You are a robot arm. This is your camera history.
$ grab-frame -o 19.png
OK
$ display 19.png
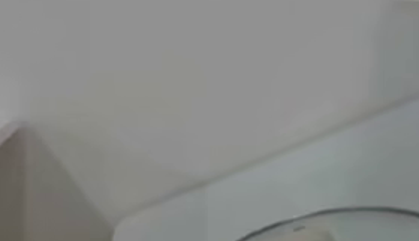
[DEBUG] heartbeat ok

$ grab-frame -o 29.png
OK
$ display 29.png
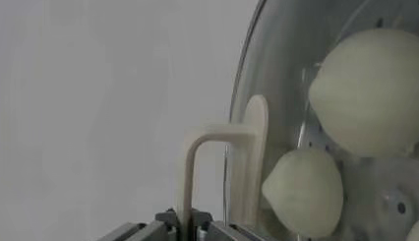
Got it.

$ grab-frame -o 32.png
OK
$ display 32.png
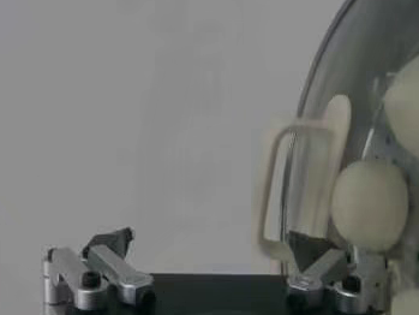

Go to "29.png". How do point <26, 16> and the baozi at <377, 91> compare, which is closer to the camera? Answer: baozi at <377, 91>
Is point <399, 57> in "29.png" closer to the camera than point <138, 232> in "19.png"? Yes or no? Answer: Yes.
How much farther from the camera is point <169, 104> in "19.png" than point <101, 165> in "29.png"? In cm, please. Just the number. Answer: 23.1
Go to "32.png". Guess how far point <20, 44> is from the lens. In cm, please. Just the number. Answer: 48.2
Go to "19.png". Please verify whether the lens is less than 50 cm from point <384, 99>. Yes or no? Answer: No.
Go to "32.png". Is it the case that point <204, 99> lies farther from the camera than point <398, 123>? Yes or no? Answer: Yes.
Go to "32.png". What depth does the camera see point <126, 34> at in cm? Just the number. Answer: 49.2
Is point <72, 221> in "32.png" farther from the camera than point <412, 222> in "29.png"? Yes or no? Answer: Yes.
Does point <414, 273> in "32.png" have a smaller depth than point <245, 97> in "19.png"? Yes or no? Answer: Yes.
